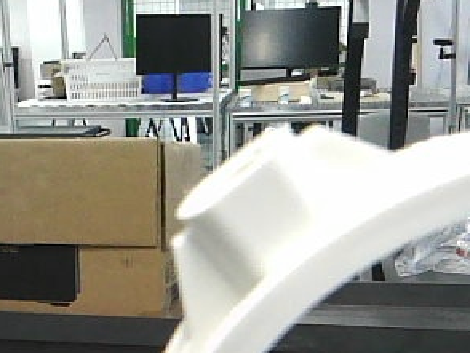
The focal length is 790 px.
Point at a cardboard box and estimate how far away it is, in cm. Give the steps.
Location: (55, 226)
Edge pixels: (3, 309), (9, 139)
Size in the image = sqrt((9 - 3)**2 + (309 - 139)**2) = 170 px
True size ~ 21.7 cm
Distance from the camera = focal length * true size / size in the image = 790 * 21.7 / 170 = 100.8 cm
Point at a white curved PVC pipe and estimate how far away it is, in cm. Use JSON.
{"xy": [299, 213], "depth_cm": 8.3}
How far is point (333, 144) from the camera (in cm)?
9.4
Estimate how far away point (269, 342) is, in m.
0.08
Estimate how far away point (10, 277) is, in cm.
101.1
